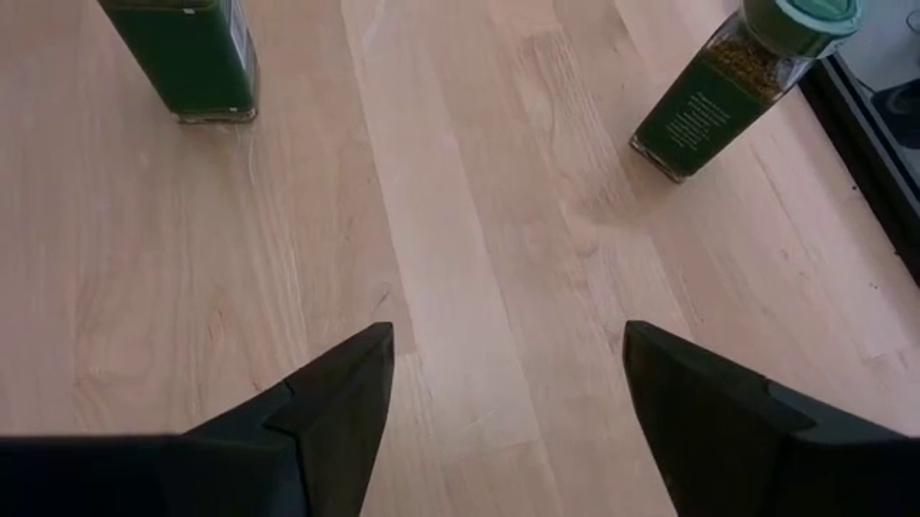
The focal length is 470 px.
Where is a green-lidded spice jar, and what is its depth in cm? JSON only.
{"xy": [774, 38], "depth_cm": 18.8}
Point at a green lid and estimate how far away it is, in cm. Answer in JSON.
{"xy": [802, 28], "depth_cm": 18.0}
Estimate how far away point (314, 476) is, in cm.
6.6
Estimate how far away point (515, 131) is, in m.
0.271
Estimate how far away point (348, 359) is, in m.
0.083
